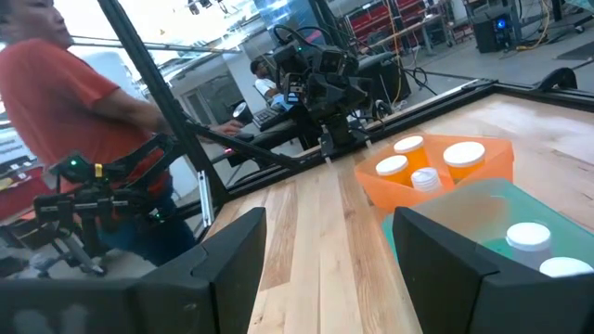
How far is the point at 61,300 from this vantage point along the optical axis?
0.036 meters

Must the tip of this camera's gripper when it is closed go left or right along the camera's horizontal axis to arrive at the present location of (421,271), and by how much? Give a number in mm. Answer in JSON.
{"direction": "right", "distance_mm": 23}

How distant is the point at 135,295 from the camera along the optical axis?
38 millimetres

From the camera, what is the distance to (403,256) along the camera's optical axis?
9.3cm

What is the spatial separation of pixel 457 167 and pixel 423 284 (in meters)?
0.314

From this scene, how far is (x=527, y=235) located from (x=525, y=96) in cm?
50.7

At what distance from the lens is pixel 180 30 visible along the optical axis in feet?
13.996

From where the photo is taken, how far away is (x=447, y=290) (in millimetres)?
69

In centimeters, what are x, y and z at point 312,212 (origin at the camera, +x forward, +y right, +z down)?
(54.8, 2.4, 8.0)

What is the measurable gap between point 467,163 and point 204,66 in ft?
15.144

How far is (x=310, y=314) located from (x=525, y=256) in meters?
0.215

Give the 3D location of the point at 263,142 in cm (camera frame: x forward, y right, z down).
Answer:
(118.8, -14.4, -10.6)

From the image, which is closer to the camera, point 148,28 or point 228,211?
point 228,211

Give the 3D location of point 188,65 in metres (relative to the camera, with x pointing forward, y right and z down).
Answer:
(4.380, -1.633, -1.533)

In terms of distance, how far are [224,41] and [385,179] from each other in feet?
14.872

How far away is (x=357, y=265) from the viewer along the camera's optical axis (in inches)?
14.54

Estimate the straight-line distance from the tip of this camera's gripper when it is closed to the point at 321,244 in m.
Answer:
0.352

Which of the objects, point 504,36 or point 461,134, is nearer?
point 461,134

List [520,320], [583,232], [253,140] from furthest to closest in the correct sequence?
[253,140] → [583,232] → [520,320]

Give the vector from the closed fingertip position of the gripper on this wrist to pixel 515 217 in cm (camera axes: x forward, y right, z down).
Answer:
(19.0, 20.9, 3.1)

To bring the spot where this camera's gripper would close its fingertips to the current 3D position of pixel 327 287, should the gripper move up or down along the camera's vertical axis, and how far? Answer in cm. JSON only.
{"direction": "down", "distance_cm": 12.4}

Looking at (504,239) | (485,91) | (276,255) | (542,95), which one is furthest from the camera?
(485,91)

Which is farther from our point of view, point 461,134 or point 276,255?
point 461,134

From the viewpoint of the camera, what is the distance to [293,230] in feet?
1.710

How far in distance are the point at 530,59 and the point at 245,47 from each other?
145.09 inches

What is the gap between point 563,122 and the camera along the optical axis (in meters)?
0.457

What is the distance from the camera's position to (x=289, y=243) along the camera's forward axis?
486mm
